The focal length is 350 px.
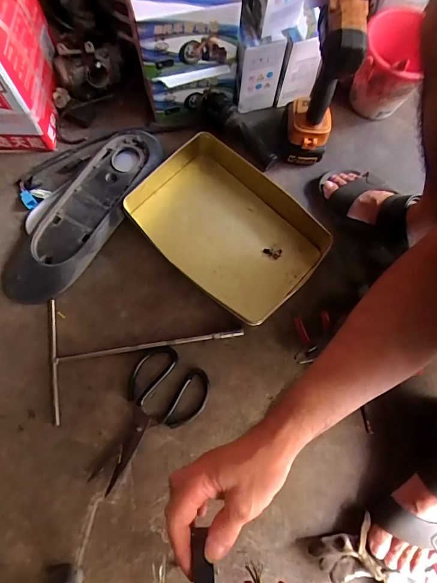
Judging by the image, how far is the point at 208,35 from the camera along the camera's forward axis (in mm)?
546

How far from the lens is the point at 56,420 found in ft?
1.738

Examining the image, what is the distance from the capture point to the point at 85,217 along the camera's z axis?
0.596m

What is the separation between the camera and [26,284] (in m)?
0.574

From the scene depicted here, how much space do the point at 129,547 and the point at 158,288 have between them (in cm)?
37.8

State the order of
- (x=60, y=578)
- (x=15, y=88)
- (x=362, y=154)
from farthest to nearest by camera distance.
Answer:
(x=362, y=154) > (x=15, y=88) > (x=60, y=578)

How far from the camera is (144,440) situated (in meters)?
0.535

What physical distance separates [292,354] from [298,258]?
6.77 inches

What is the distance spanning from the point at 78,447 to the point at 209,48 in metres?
0.651

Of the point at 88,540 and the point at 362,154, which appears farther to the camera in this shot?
the point at 362,154

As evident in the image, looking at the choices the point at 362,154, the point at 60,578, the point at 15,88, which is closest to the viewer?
the point at 60,578

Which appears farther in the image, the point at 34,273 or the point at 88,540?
the point at 34,273

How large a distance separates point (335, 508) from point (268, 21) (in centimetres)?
74.6

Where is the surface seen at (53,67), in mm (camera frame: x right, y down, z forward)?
(-299, -407, 644)

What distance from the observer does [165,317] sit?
1.917 ft

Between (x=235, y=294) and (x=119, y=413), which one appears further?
(x=235, y=294)

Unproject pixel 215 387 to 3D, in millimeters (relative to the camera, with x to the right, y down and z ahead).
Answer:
(-5, 152, 559)

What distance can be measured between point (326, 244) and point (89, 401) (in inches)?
18.21

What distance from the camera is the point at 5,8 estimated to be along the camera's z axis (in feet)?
1.686

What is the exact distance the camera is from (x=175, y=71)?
589 mm

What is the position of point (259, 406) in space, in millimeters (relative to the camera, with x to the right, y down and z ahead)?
(65, 181, 558)

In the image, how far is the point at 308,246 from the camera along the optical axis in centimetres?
63.3

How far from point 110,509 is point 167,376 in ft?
0.657
